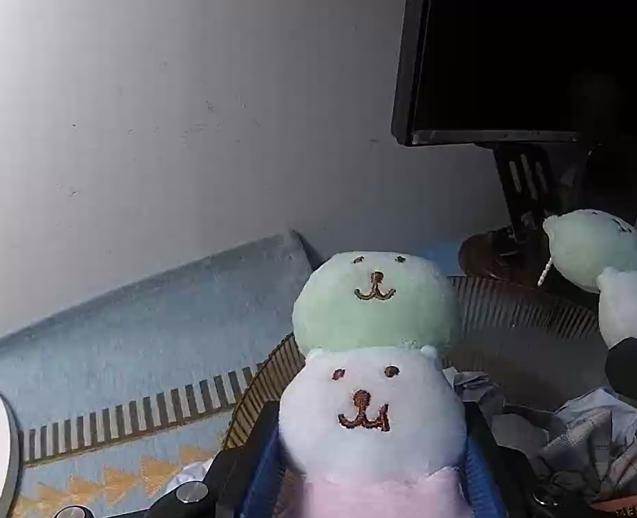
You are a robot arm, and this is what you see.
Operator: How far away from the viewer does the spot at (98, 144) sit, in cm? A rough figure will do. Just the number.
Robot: 24
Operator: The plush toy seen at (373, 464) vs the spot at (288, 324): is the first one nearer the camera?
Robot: Yep.
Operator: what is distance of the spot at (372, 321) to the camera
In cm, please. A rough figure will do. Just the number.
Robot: 11
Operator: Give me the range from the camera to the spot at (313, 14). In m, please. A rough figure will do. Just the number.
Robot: 0.24
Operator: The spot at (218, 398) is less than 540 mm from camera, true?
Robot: Yep.
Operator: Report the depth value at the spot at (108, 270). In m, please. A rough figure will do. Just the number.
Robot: 0.29
